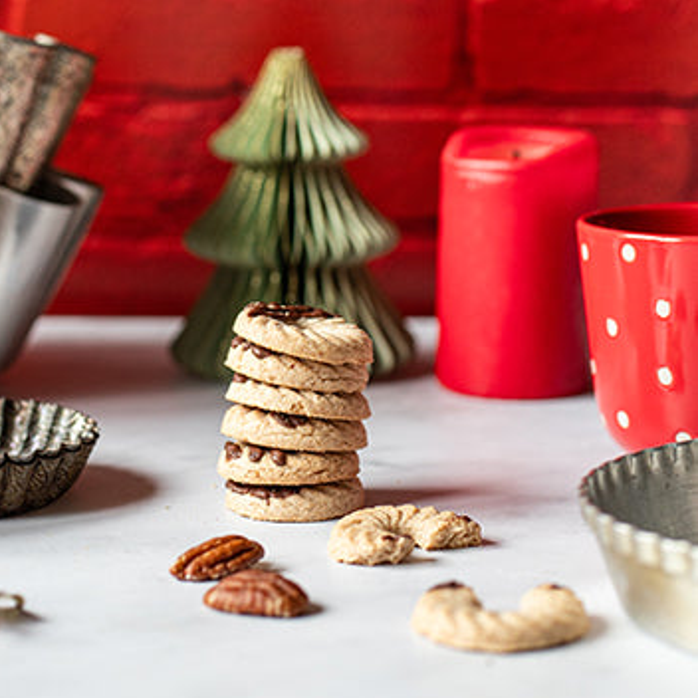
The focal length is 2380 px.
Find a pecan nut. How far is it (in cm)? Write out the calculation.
Pixel: (258, 593)
Edges: (207, 591), (308, 597)
Apparent size = sqrt((308 - 207)^2 + (597 - 591)^2) = 101 px
Physical size: about 3.0 cm
Distance from the camera = focal length * physical size / apparent size = 2380 * 3.0 / 101 = 70.7 cm
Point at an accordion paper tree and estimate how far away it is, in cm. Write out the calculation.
Pixel: (288, 223)
Edges: (225, 377), (288, 48)
Apparent size = sqrt((288 - 225)^2 + (377 - 48)^2) = 335 px
Physical size: about 13.6 cm
Distance from the camera = focal length * physical size / apparent size = 2380 * 13.6 / 335 = 96.6 cm
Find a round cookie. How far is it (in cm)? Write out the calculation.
Pixel: (298, 399)
Edges: (227, 389), (369, 411)
Apparent size = sqrt((369 - 227)^2 + (411 - 389)^2) = 144 px
Physical size: about 4.8 cm
Distance from the camera = focal length * physical size / apparent size = 2380 * 4.8 / 144 = 79.3 cm
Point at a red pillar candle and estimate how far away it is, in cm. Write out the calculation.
Pixel: (512, 260)
Edges: (508, 397), (518, 127)
Apparent size = sqrt((518 - 508)^2 + (397 - 127)^2) = 270 px
Physical size: about 10.7 cm
Distance from the camera = focal length * physical size / apparent size = 2380 * 10.7 / 270 = 94.3 cm
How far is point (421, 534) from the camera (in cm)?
76.6
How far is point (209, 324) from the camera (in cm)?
97.2
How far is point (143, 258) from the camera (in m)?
1.101
